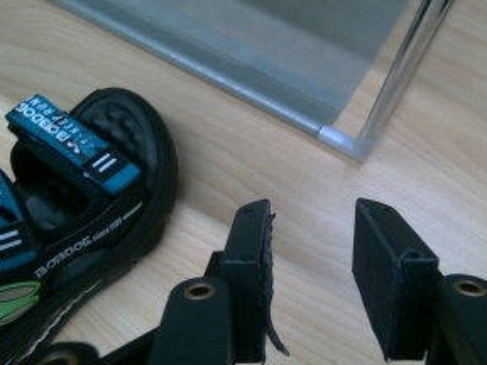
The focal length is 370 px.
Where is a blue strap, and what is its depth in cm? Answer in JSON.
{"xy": [41, 122], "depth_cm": 17.3}
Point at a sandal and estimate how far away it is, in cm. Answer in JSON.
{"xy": [36, 239], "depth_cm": 15.2}
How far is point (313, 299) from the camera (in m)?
0.21
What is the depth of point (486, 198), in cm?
24.1
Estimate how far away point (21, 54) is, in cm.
26.3
